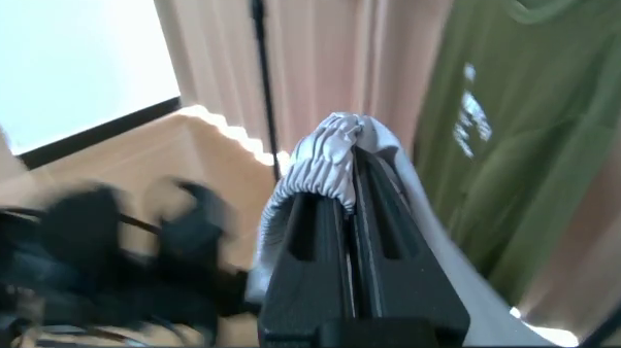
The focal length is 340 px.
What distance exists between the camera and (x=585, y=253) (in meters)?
0.688

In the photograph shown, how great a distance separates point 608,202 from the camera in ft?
1.988

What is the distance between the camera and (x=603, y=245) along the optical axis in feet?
2.138

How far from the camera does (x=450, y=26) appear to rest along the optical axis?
0.618 m

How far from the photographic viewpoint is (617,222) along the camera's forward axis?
0.614 meters

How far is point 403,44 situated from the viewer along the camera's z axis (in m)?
0.699

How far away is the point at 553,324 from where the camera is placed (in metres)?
0.821

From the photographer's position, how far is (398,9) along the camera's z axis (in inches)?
25.92

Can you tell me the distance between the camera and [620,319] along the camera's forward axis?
1.434 ft
